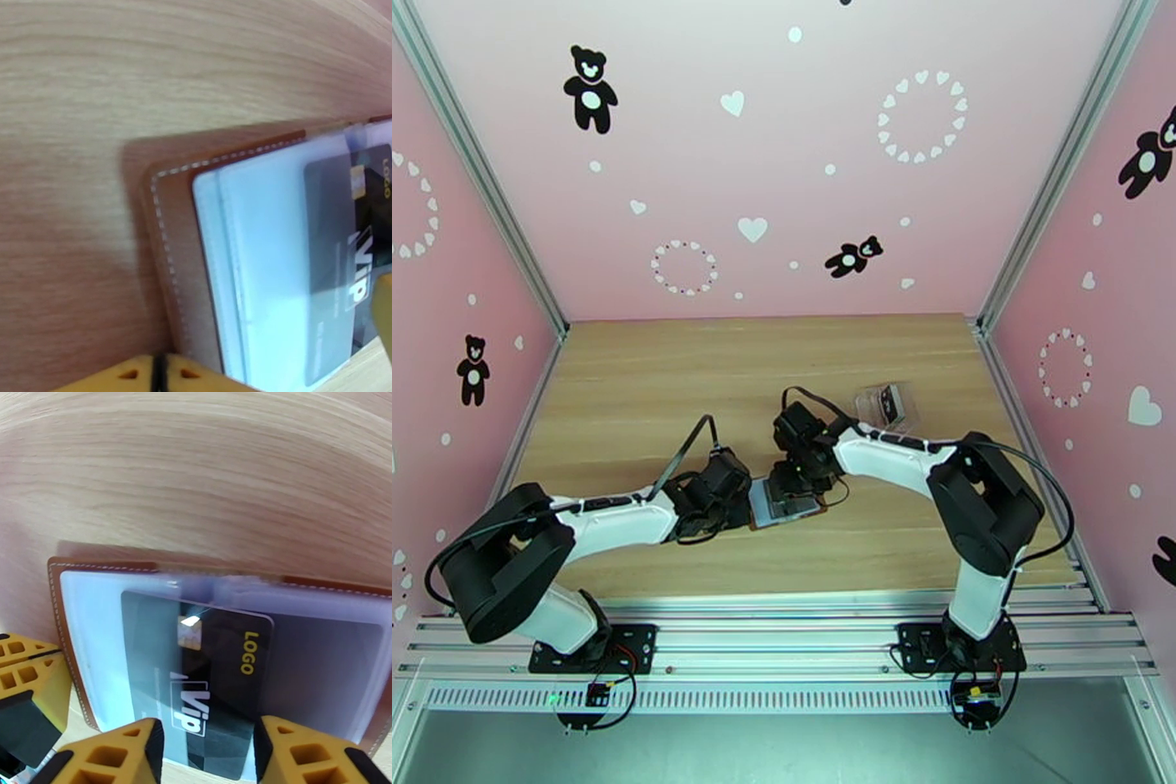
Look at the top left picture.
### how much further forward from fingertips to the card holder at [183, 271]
0.009 meters

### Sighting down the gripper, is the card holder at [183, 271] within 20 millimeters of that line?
No

